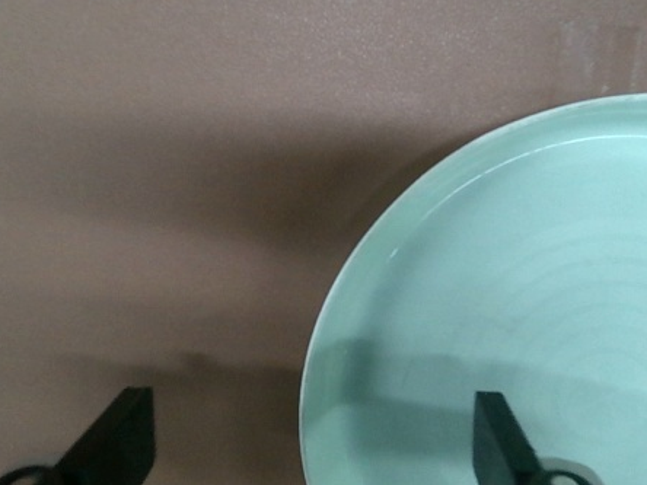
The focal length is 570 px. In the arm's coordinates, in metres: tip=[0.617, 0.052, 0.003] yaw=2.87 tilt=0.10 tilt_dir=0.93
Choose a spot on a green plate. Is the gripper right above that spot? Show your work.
Green plate: at (599, 264)
Going straight down, the gripper lands at: (314, 402)
Error right in the picture: about 0.084 m
Error up in the picture: about 0.038 m
Picture right, in the arm's axes = (cos(yaw), sin(yaw)) = (cos(2.87), sin(2.87)) = (-0.963, 0.268)
Picture up, in the arm's axes = (-sin(yaw), cos(yaw)) = (-0.268, -0.963)
Move = error right * picture right + error up * picture up = 0.084 * (-0.963, 0.268) + 0.038 * (-0.268, -0.963) = (-0.091, -0.014) m
Goal = tip + move = (0.617, 0.052) + (-0.091, -0.014) = (0.526, 0.038) m
Distance to move = sqrt((-0.091)^2 + (-0.014)^2) = 0.092 m
Lined up (within 0.02 m)? 0.092 >= 0.02, so no
